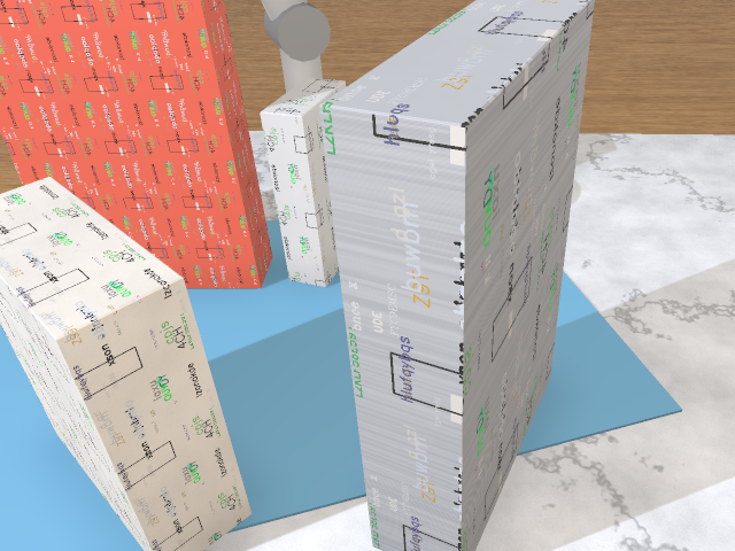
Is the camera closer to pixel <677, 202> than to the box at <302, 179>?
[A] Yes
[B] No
[B]

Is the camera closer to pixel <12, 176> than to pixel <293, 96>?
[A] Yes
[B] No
[B]

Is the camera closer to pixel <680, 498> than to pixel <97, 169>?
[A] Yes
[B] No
[A]

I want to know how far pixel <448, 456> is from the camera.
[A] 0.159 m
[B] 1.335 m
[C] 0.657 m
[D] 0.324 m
[D]

